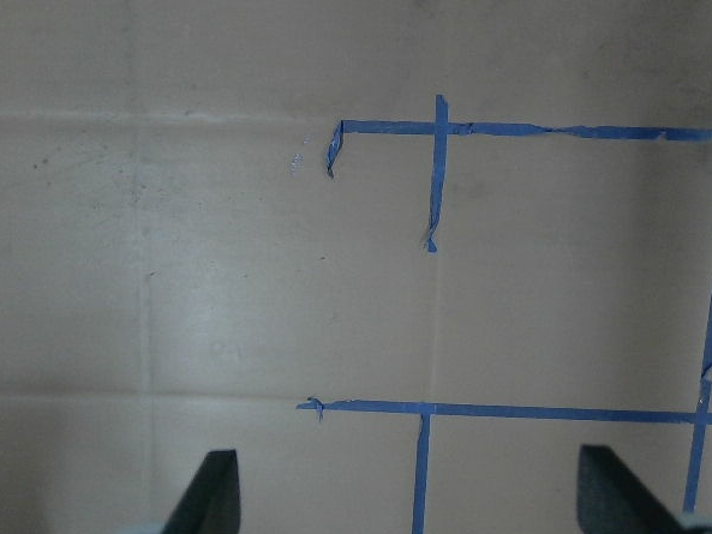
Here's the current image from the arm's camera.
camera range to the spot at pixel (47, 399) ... 51cm.
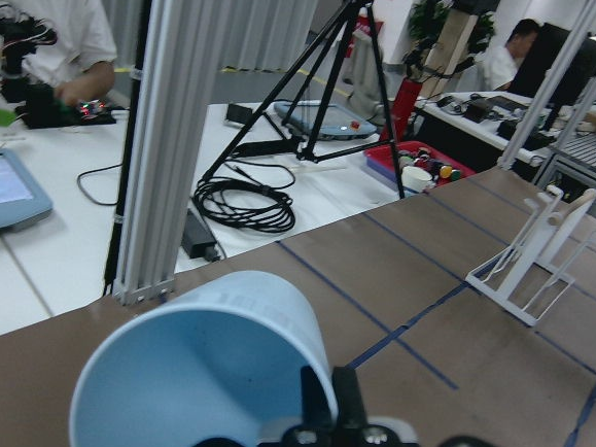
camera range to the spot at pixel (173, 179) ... 50cm.
